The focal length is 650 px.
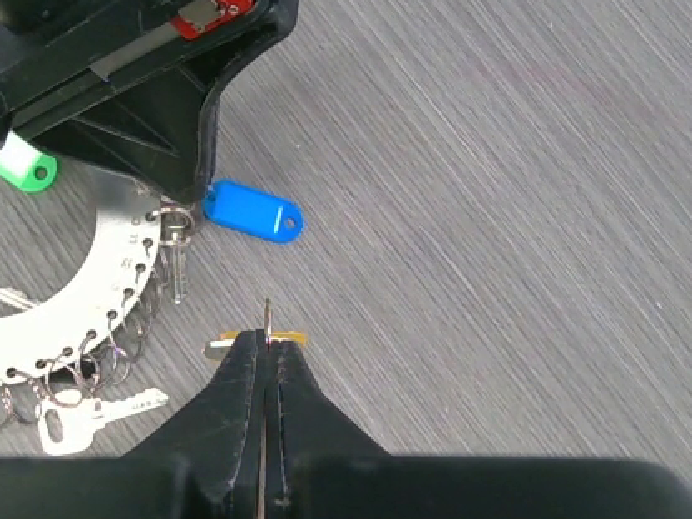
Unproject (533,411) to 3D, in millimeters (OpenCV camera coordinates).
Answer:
(89, 73, 320)

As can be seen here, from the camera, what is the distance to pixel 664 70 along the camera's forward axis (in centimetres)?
42.0

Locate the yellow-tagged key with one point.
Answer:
(268,326)

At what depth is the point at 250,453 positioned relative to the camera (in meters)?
0.084

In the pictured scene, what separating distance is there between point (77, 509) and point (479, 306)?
1.010 ft

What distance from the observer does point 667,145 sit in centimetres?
40.1

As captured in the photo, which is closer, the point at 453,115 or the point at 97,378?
the point at 97,378

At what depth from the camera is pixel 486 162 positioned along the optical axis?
35.7 cm

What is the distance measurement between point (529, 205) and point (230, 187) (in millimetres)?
162

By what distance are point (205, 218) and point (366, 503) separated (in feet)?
0.897

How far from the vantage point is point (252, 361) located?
0.409ft

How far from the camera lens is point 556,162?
1.220 ft

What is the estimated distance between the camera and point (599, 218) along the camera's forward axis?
36.9 cm

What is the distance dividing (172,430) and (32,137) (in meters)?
0.141

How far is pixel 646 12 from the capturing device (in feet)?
1.415

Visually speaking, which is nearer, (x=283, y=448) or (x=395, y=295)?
(x=283, y=448)

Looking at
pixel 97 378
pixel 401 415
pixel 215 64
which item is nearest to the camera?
pixel 215 64

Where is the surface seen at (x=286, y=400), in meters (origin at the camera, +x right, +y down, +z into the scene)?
(-0.010, 0.022, 0.102)
